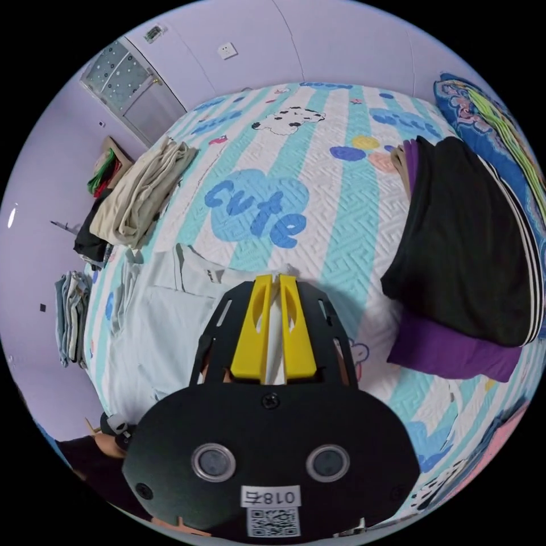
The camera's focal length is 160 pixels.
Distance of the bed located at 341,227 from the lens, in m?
approx. 0.212 m

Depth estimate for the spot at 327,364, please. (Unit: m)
approx. 0.061 m

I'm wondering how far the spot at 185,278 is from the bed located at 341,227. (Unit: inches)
approx. 10.8 in

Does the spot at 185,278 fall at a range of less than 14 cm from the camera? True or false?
false

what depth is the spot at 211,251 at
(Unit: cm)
approx. 26.4 cm

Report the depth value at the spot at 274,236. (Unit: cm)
approx. 24.0 cm

